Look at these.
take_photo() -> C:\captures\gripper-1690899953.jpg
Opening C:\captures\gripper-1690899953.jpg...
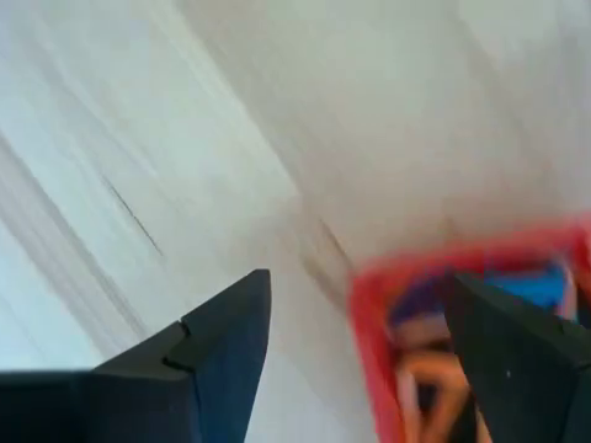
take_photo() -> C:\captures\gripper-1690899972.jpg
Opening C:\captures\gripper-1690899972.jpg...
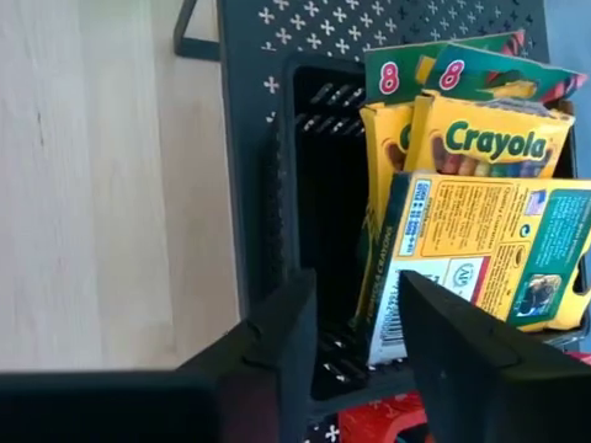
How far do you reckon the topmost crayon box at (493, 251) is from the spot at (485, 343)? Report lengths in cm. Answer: 8.8 cm
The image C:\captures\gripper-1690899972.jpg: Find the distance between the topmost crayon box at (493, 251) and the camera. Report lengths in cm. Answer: 14.1 cm
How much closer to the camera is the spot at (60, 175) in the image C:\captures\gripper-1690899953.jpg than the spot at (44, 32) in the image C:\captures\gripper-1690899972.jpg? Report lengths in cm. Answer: 10.4 cm
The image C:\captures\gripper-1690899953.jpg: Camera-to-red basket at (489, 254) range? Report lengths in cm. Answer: 16.9 cm
